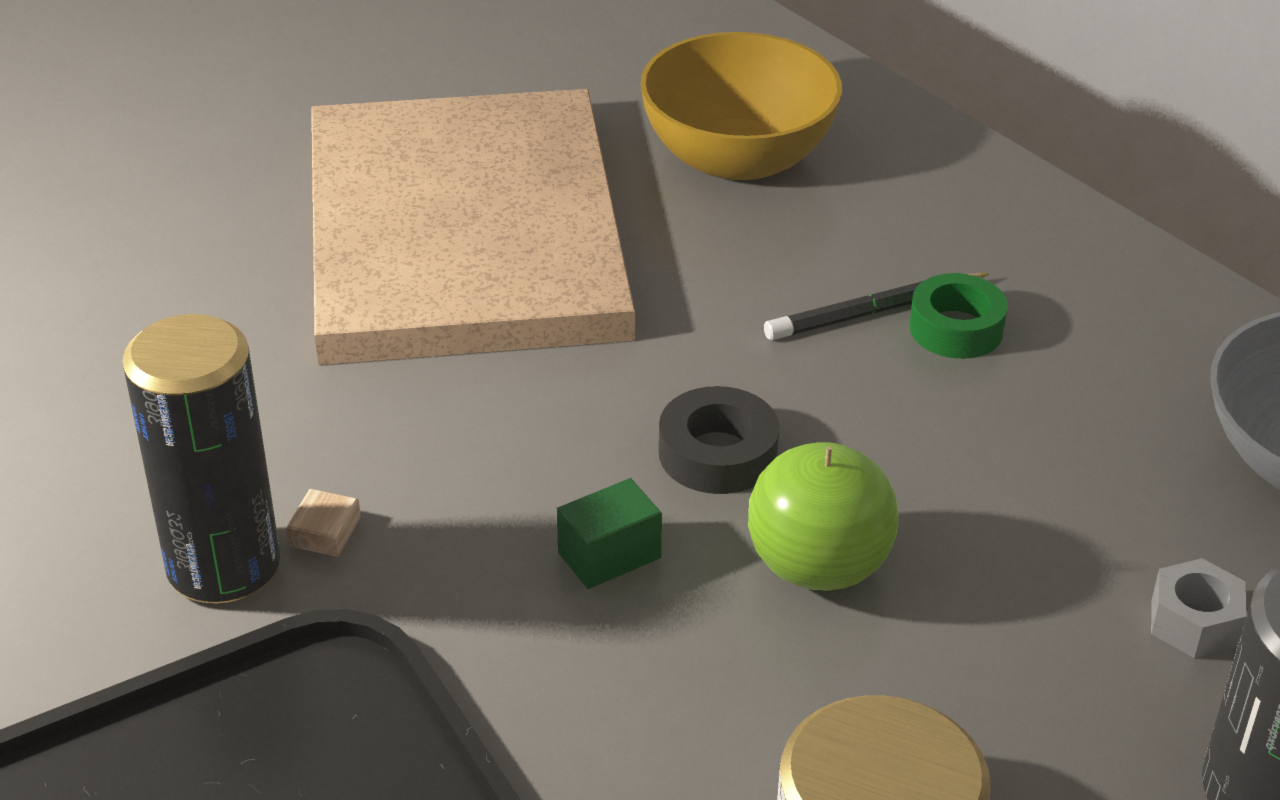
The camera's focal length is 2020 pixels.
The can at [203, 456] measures 5 cm across.
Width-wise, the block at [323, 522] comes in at 3 cm.
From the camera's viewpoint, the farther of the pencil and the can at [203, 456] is the pencil.
